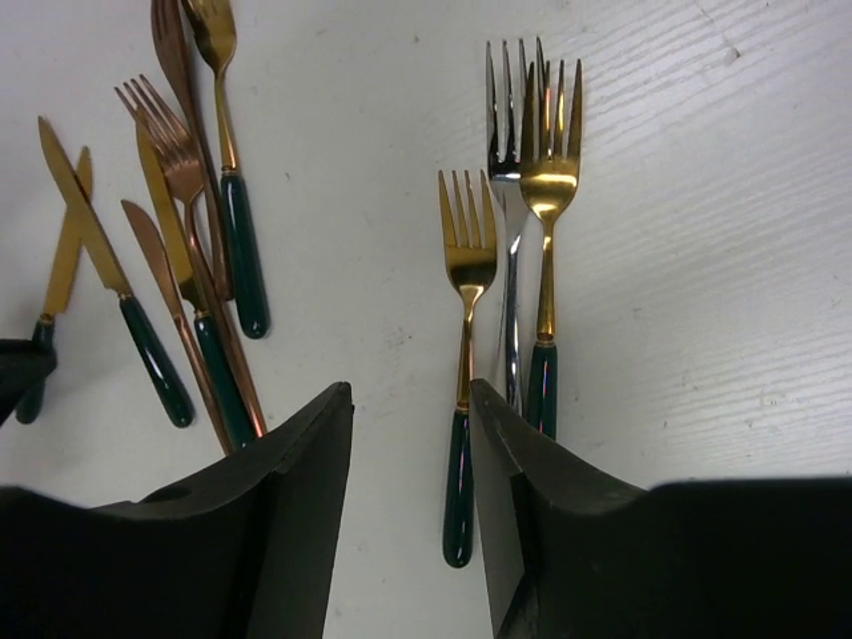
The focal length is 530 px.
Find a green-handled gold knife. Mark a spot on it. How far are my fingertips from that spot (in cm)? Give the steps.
Where the fingertips would meet: at (409, 391), depth ≈ 14.9 cm
Green-handled gold knife: at (161, 369), depth ≈ 30.5 cm
Forward = object depth − fingertip depth = 30.5 − 14.9 = 15.6 cm
Right of the fingertips ≈ -15.1 cm
Down from the fingertips ≈ 0.8 cm
Distance = √(forward² + right² + down²) = √(15.6² + (-15.1)² + 0.8²) = 21.7 cm
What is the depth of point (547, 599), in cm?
6.2
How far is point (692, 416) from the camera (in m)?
0.217
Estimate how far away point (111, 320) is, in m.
0.319
